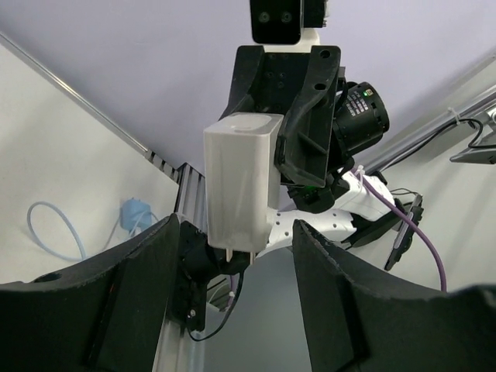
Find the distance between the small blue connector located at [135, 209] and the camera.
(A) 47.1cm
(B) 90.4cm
(A) 47.1cm
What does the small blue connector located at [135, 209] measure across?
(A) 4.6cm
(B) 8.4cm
(A) 4.6cm
